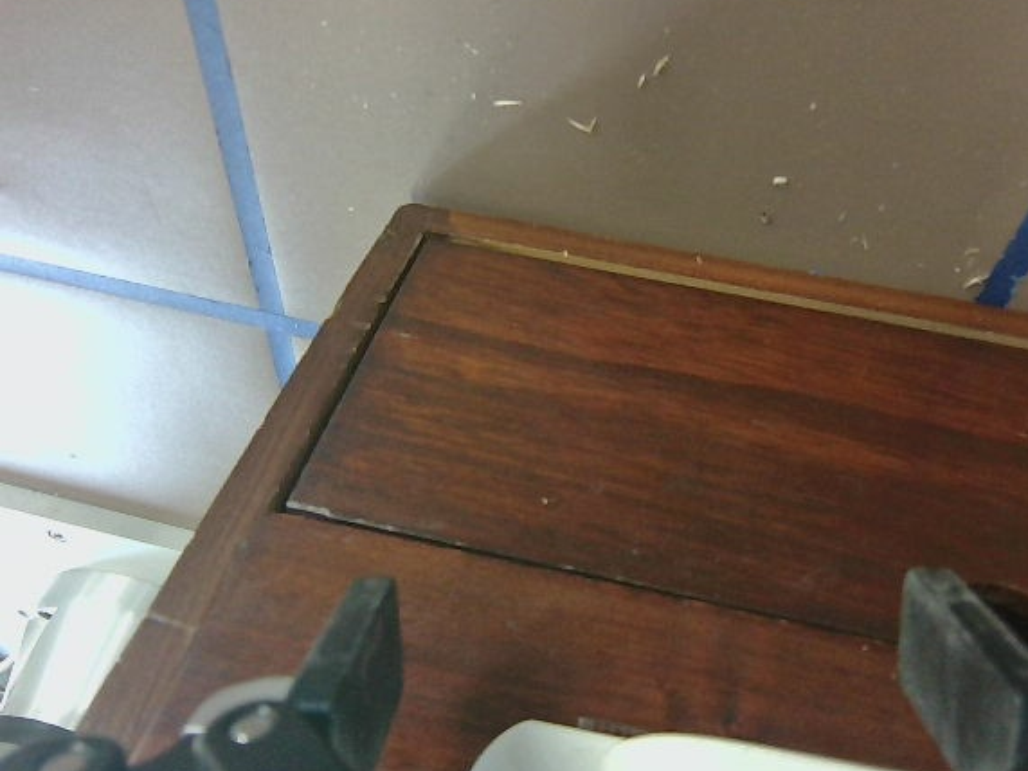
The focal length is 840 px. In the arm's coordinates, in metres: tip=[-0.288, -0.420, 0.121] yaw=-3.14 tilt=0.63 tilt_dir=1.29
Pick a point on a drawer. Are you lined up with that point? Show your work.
Drawer: at (721, 467)
Spot straight below the gripper: (722, 203)
Gap right in the image ≈ 0.010 m
Gap up in the image ≈ -0.020 m
Image right, in the arm's axes = (cos(yaw), sin(yaw)) = (cos(-3.14), sin(-3.14)) = (-1.000, -0.002)
Image up, in the arm's axes = (-sin(yaw), cos(yaw)) = (0.002, -1.000)
Move = gap right × image right + gap up × image up = 0.010 × (-1.000, -0.002) + (-0.020) × (0.002, -1.000) = (-0.010, 0.020) m
New position = tip + move = (-0.288, -0.420) + (-0.010, 0.020) = (-0.298, -0.400) m
Distance to move = √((-0.010)² + 0.020²) = 0.022 m
Lined up (within 0.02 m)? 0.022 ≥ 0.02, so no
